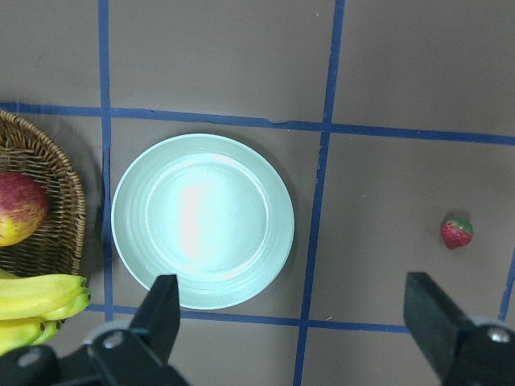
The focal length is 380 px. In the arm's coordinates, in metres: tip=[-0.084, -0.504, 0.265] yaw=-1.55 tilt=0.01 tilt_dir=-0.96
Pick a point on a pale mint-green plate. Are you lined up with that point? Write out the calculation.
Pale mint-green plate: at (203, 212)
Going straight down, the gripper lands at: (277, 183)
Error right in the picture ≈ -0.083 m
Error up in the picture ≈ -0.036 m
Picture right, in the arm's axes = (cos(yaw), sin(yaw)) = (cos(-1.55), sin(-1.55)) = (0.021, -1.000)
Picture up, in the arm's axes = (-sin(yaw), cos(yaw)) = (1.000, 0.021)
Move = error right × picture right + error up × picture up = -0.083 × (0.021, -1.000) + (-0.036) × (1.000, 0.021) = (-0.038, 0.082) m
Target = tip + move = (-0.084, -0.504) + (-0.038, 0.082) = (-0.122, -0.422) m
Length of the move = √((-0.038)² + 0.082²) = 0.090 m
Lined up (within 0.02 m)? 0.090 ≥ 0.02, so no
